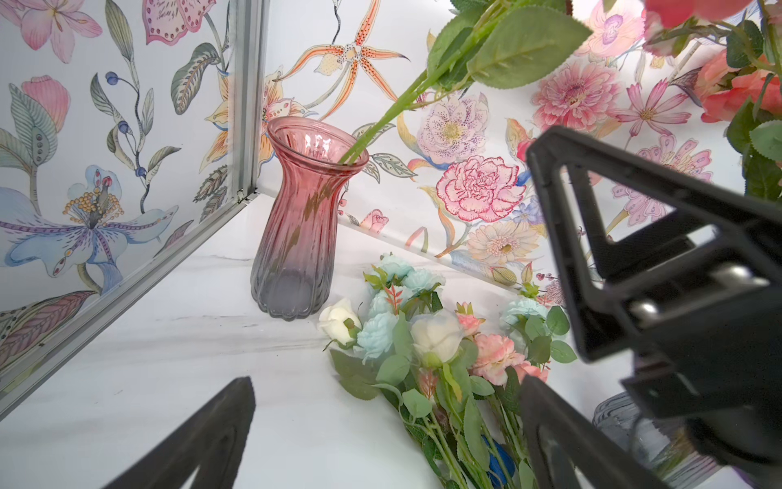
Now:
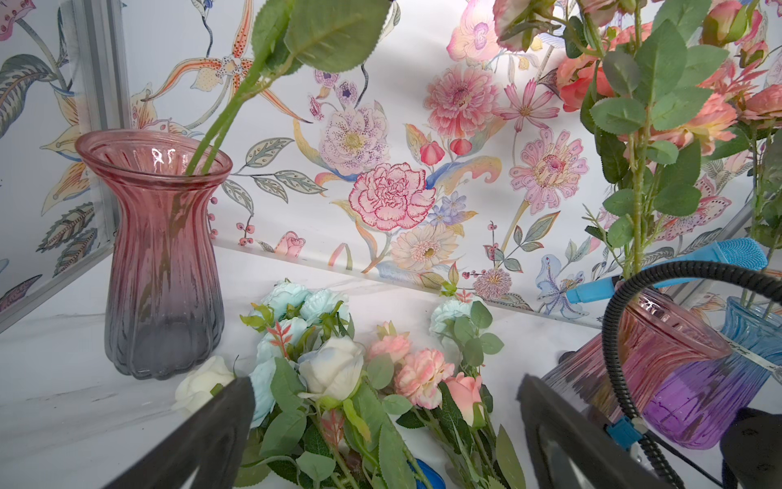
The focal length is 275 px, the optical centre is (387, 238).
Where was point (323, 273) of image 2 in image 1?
[402, 251]
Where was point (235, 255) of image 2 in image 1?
hidden
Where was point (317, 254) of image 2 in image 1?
[397, 234]
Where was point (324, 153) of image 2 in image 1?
[421, 140]
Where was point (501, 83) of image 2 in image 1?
[624, 82]
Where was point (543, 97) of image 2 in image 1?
[672, 100]
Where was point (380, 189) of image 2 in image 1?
[469, 180]
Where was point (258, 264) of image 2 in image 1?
[347, 234]
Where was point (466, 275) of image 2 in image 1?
[540, 277]
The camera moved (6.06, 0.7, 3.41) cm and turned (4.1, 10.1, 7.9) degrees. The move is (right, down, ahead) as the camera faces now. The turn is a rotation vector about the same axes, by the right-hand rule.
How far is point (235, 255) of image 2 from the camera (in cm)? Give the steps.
In image 1: hidden, so can't triangulate
Estimated depth ≈ 47.7 cm
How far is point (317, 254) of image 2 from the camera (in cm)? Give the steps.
In image 1: (397, 234)
Lens distortion: small
Without the rotation = (397, 234) rotated by (-4.1, -10.1, -7.9) degrees = (349, 256)
Shift in x = 349 - 317 = 32 px
Pixels from centre = 349 - 387 = -38 px
Depth = (focal length × move right - pixels from centre × move ahead) / shift = (275 × 6.06 - (-38) × 3.41) / 32 = (1666.5 - (-129.58)) / 32 = 1796.08 / 32 = 56.1 cm
